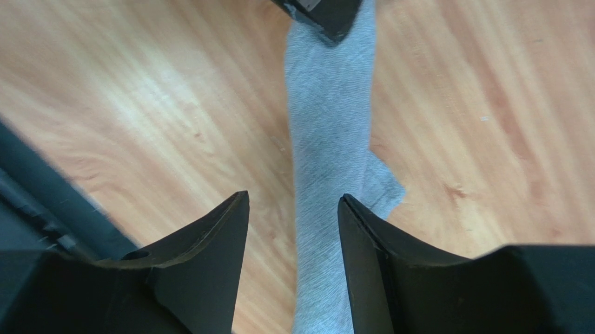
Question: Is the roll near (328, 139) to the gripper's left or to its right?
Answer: Right

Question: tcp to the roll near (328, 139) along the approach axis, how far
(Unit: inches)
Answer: 1.5in

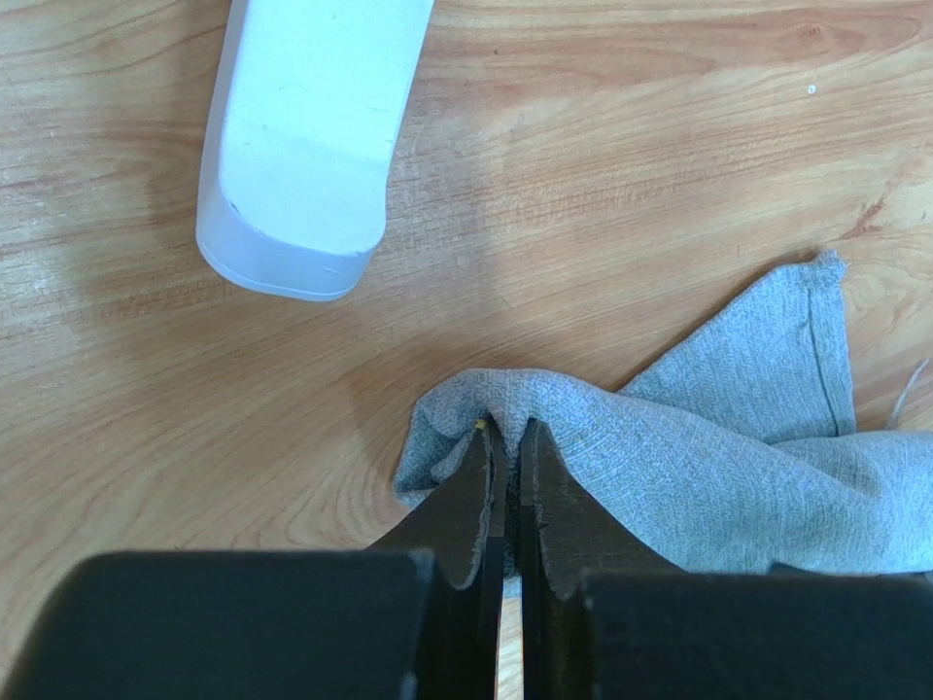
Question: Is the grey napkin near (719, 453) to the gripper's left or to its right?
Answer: Right

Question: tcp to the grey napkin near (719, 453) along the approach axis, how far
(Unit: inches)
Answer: 0.6in

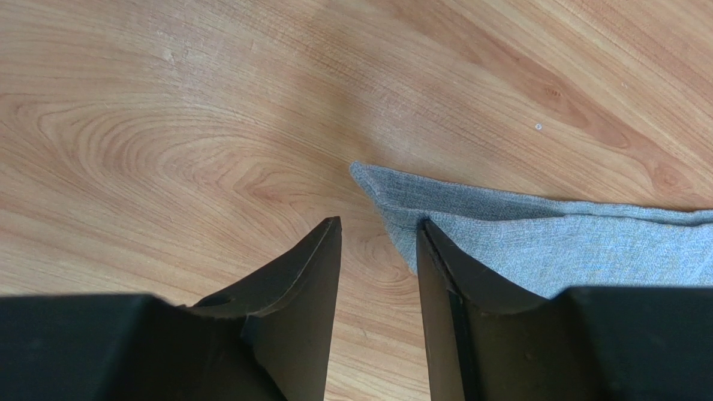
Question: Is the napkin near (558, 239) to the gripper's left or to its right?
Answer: Right

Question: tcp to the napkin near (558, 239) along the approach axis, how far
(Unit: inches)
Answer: 0.8in

